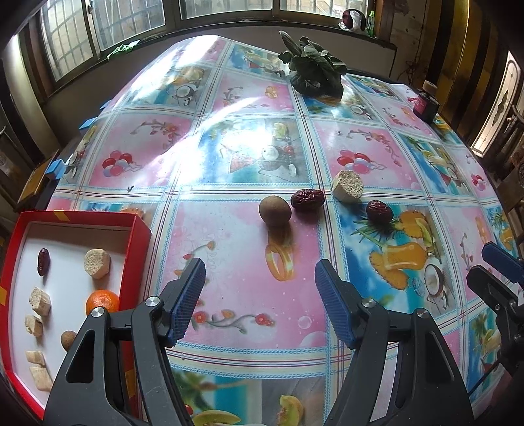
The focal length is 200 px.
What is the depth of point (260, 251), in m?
0.156
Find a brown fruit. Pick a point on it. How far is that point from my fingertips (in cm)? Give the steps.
Where the fingertips would meet: at (259, 266), depth ≈ 13.1 cm
Brown fruit: at (273, 209), depth ≈ 15.5 cm
Forward = object depth − fingertip depth = 15.5 − 13.1 = 2.4 cm
Right of the fingertips ≈ 1.1 cm
Down from the fingertips ≈ -3.9 cm
Distance = √(forward² + right² + down²) = √(2.4² + 1.1² + (-3.9)²) = 4.7 cm
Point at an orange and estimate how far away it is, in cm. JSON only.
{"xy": [101, 298], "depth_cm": 10.0}
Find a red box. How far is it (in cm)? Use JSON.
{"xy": [113, 222], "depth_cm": 15.1}
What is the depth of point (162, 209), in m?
0.181
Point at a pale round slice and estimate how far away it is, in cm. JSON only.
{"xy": [97, 261], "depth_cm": 12.8}
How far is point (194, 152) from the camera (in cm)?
22.4
